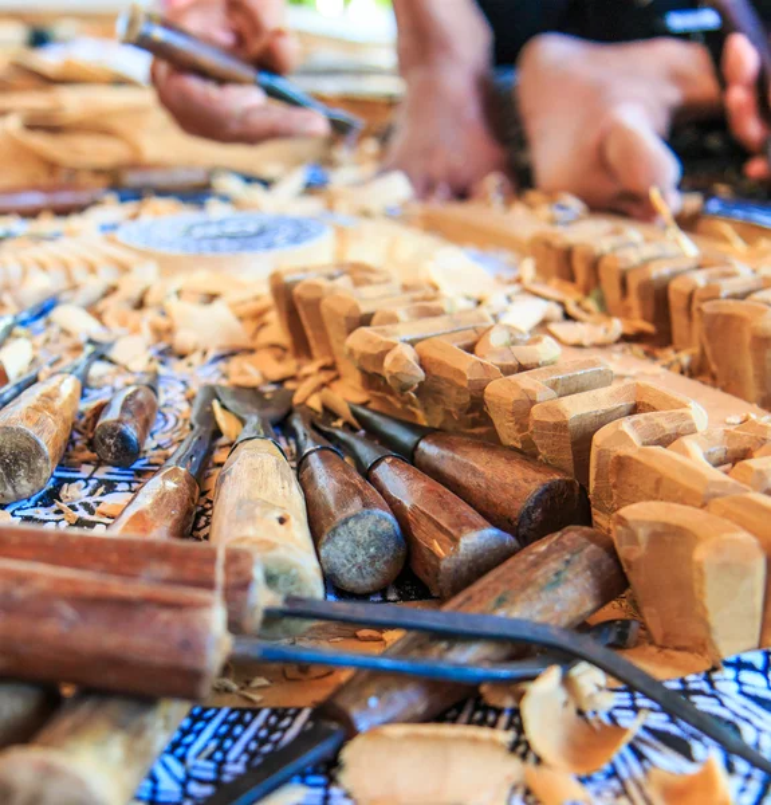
**Depth reading at the wood shaving near (567, 729)?
A: 549 millimetres
B: 324 millimetres**
B

**Range to the wooden handle with dark band near (502, 592)?
A: 340 millimetres
B: 146 millimetres
C: 223 millimetres**
A

**camera distance: the spot at (98, 619) less than the spot at (527, 527)?
A: No
B: Yes**
B

